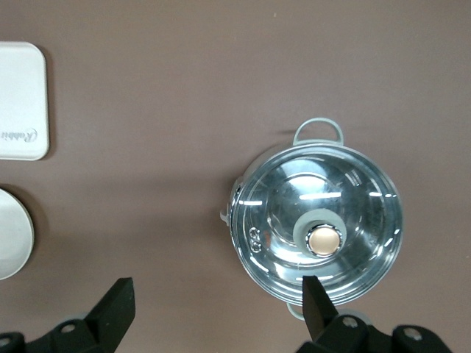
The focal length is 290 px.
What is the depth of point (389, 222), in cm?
40.9
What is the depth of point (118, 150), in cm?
54.9
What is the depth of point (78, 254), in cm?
58.1
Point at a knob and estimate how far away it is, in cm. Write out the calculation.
Position in the image: (324, 240)
Endpoints: (312, 251), (334, 229)
Span in pixels = √((334 − 312)² + (251 − 229)²) = 31 px
Physical span ≈ 3.9 cm
Distance from the camera = focal length × physical span ÷ span in pixels = 290 × 3.9 ÷ 31 = 36.5 cm
